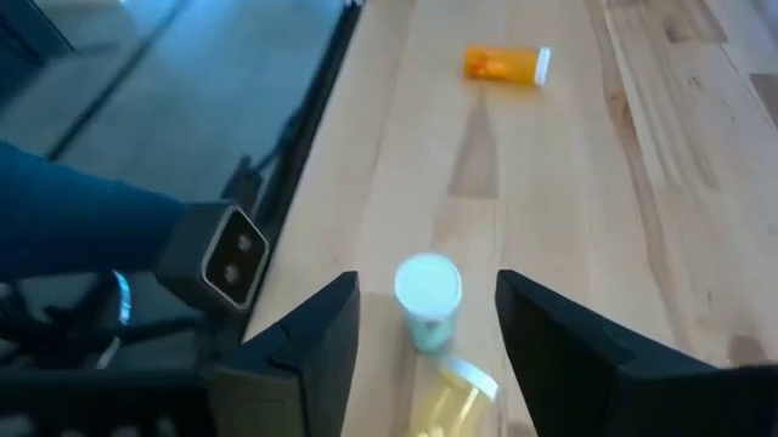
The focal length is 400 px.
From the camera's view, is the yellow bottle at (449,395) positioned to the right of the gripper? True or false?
true
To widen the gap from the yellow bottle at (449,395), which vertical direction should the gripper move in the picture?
up
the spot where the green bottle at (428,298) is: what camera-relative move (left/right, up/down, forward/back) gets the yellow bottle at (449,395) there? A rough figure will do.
left by 1 cm, up by 5 cm, back by 2 cm
